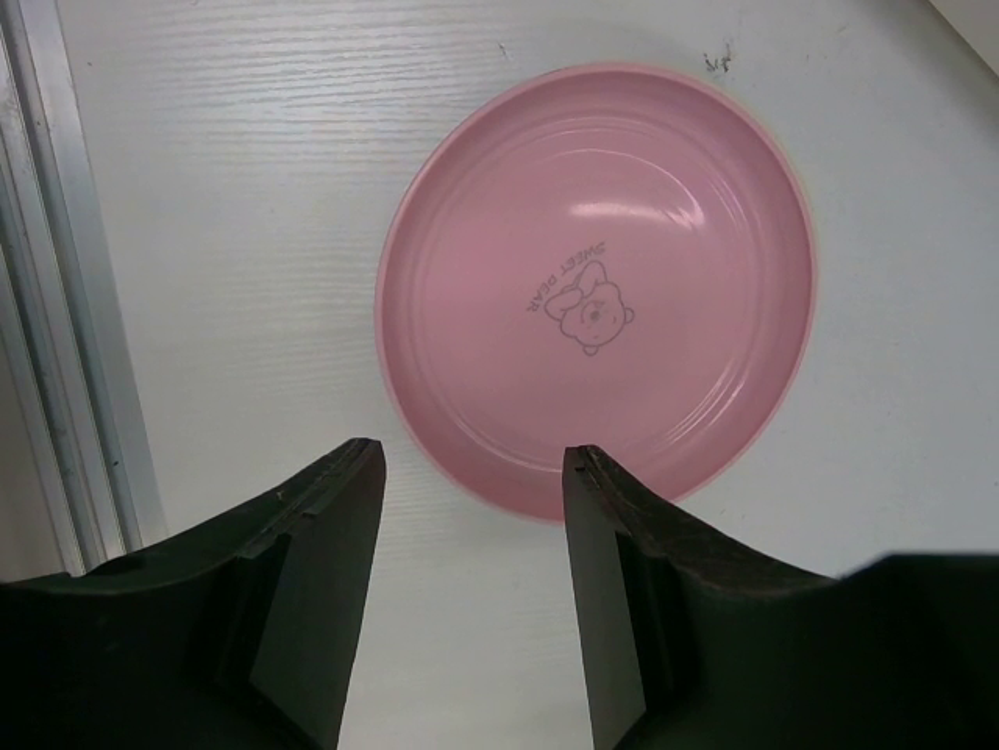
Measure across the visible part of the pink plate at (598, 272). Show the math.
Actual span ≈ 19.1 cm
Opposite edges: (378, 325), (812, 252)
Span in the image = √((812 - 378)² + (325 - 252)²) = 440 px
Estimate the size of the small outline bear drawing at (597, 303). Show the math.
Actual span ≈ 3.3 cm
Opposite edges: (564, 335), (617, 286)
Span in the image = √((617 - 564)² + (335 - 286)²) = 72 px
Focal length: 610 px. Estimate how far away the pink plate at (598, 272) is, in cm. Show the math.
Depth = focal length × actual span / span in the image = 610 × 19.1 / 440 = 26.5 cm
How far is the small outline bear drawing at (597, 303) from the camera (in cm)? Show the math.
Depth = focal length × actual span / span in the image = 610 × 3.3 / 72 = 28.0 cm
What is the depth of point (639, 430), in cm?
29.7
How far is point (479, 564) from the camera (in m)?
0.332
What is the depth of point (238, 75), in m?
0.254
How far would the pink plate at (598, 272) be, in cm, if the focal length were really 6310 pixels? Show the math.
Depth = focal length × actual span / span in the image = 6310 × 19.1 / 440 = 273.9 cm
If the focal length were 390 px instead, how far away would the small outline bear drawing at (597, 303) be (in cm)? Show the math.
Depth = focal length × actual span / span in the image = 390 × 3.3 / 72 = 17.9 cm
